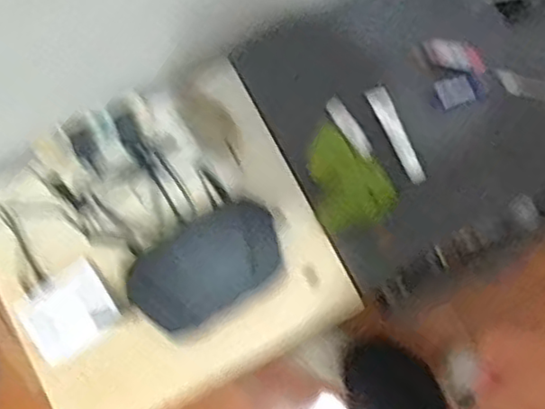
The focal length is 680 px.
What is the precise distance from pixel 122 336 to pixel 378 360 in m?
0.51

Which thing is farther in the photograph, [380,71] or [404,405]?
[404,405]

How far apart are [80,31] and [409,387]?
80.8 centimetres

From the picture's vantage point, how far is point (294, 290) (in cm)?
97.3

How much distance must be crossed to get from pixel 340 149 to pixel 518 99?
0.29 meters

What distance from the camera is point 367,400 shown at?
3.983ft

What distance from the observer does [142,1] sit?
40.80 inches

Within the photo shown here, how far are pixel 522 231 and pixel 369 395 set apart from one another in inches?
15.61

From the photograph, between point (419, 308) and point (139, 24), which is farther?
point (419, 308)

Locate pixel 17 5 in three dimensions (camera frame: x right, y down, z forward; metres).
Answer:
(-0.367, -0.286, 0.996)

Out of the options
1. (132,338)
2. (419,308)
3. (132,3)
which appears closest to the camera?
(132,338)

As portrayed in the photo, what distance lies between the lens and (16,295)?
0.97 meters

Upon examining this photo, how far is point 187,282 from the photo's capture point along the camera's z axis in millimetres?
966

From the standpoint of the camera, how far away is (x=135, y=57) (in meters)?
1.05

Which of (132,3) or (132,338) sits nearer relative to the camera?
(132,338)

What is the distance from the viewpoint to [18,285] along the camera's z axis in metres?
0.97

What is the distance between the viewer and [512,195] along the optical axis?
1063 mm

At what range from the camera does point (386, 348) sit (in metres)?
1.24

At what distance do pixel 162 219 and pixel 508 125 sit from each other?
53.3 centimetres

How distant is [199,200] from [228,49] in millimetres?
229

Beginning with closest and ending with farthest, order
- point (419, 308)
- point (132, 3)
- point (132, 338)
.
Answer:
point (132, 338), point (132, 3), point (419, 308)

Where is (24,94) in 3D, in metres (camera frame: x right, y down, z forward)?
(-0.368, -0.164, 1.029)

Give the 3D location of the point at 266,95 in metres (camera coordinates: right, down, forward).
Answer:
(-0.009, -0.164, 1.021)
